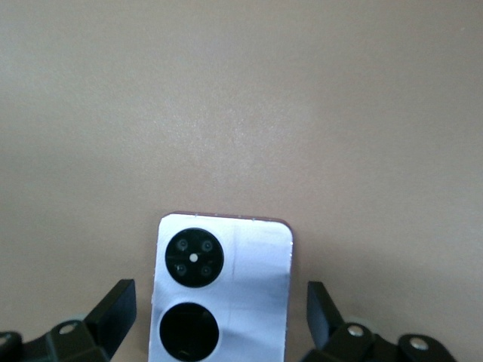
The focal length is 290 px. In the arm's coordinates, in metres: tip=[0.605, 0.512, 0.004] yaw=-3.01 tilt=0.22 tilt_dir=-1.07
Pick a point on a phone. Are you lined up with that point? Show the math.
Phone: pixel (222, 294)
Spot straight below the gripper: (224, 288)
Gap right in the picture ≈ 0.000 m
Gap up in the picture ≈ -0.002 m
Picture right, in the arm's axes = (cos(yaw), sin(yaw)) = (cos(-3.01), sin(-3.01)) = (-0.991, -0.131)
Picture up, in the arm's axes = (-sin(yaw), cos(yaw)) = (0.131, -0.991)
Move = gap right * picture right + gap up * picture up = 0.000 * (-0.991, -0.131) + (-0.002) * (0.131, -0.991) = (0.000, 0.002) m
New position = tip + move = (0.605, 0.512) + (0.000, 0.002) = (0.605, 0.514) m
Length of the move = sqrt(0.000^2 + 0.002^2) = 0.002 m
Lined up (within 0.02 m)? 0.002 < 0.02, so yes
